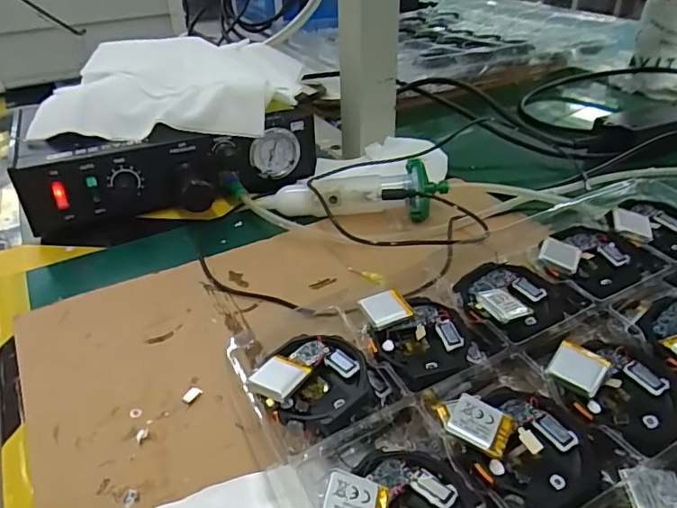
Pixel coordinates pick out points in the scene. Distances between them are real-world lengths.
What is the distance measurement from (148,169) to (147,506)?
0.264m

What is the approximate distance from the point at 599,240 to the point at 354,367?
17.5 cm

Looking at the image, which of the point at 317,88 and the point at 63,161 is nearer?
the point at 63,161

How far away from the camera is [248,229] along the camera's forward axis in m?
0.420

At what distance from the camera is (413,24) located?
2.951 ft

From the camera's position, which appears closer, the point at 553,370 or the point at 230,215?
the point at 553,370

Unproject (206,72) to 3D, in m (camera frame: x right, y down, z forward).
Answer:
(-0.114, -0.157, 0.450)

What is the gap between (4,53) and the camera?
674mm

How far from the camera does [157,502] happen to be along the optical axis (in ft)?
0.751

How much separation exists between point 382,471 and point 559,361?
0.096 m

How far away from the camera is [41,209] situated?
1.296ft

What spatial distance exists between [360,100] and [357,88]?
11 millimetres

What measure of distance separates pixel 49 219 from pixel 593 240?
0.386 m

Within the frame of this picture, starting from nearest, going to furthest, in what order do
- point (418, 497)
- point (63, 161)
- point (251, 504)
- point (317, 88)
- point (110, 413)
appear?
point (418, 497) < point (251, 504) < point (110, 413) < point (63, 161) < point (317, 88)

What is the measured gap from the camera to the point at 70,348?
0.304 metres

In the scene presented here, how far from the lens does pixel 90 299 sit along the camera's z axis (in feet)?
1.100

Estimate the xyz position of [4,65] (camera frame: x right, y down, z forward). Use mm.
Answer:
(-441, -249, 687)

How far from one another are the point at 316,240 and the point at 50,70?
541mm

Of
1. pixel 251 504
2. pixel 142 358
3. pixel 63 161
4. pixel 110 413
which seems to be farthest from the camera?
pixel 63 161

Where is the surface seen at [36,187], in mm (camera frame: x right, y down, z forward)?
(-224, -49, 386)

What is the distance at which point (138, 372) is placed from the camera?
11.48 inches

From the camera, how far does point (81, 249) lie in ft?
1.299

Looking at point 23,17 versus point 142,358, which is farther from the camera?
point 23,17
